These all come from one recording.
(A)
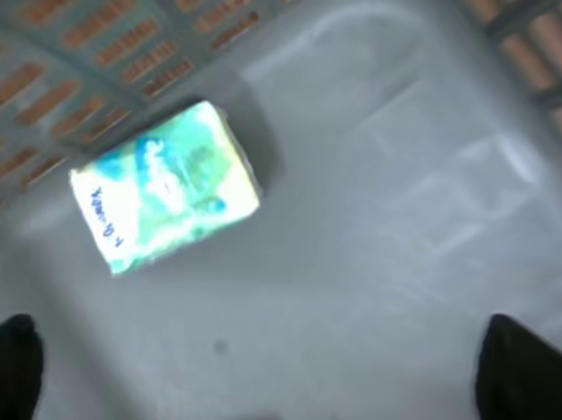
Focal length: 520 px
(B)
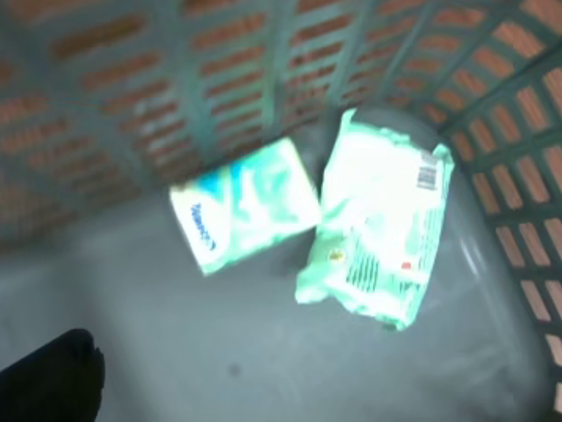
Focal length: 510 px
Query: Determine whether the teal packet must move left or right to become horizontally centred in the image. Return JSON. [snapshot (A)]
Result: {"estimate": "right"}
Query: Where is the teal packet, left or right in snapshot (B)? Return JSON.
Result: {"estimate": "right"}
